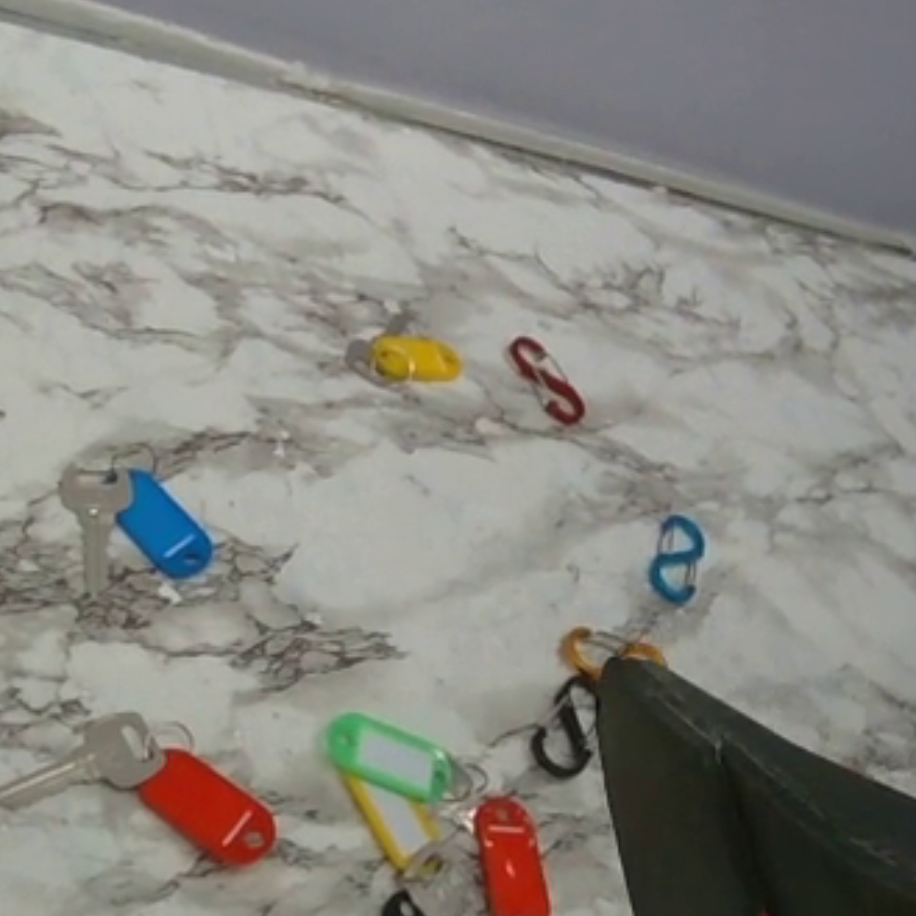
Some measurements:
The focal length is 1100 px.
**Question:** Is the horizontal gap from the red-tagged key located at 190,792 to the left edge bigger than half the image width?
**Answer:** No.

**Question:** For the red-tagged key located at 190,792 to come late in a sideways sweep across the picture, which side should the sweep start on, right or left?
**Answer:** Right.

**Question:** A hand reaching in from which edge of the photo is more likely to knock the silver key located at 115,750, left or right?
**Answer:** Left.

